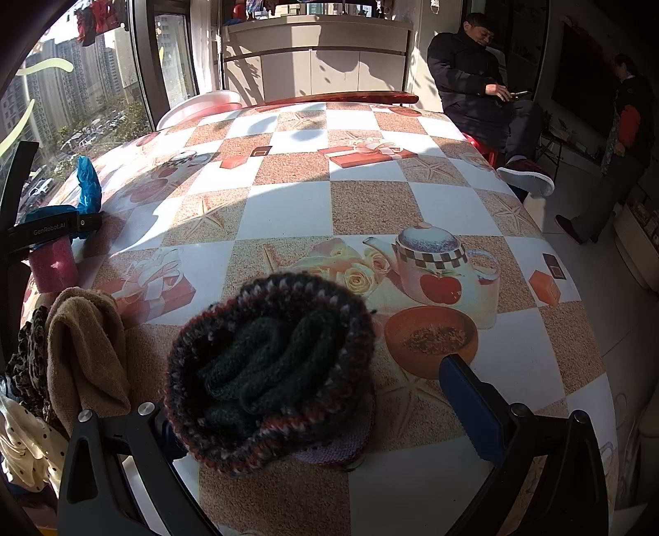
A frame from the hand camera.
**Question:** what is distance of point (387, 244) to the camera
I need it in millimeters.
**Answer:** 161 millimeters

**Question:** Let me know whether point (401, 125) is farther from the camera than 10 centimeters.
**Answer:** Yes

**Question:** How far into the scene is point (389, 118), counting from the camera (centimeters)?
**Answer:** 29.8 centimeters

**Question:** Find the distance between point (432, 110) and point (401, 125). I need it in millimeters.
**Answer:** 1411 millimeters

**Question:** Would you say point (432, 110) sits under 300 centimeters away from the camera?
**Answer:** Yes

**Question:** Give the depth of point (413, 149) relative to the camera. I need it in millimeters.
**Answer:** 249 millimeters

